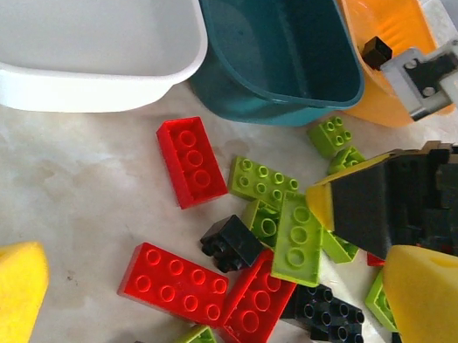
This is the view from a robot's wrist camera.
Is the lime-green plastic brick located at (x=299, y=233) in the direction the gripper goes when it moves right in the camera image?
Yes

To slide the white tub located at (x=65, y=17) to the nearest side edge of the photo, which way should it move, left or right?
Left

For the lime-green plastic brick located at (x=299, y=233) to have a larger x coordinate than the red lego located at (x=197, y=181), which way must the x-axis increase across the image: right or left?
Right

